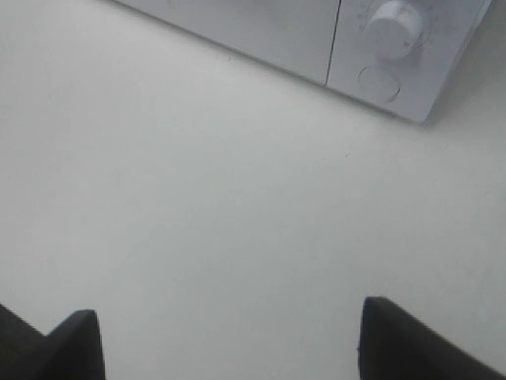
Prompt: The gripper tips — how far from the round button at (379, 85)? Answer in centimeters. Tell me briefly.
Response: My estimate: 34.1 centimetres.

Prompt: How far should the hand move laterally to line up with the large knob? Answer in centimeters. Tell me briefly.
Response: 12.6 centimetres to the right, approximately.

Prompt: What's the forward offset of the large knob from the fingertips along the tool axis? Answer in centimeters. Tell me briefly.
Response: It's 26.5 centimetres.

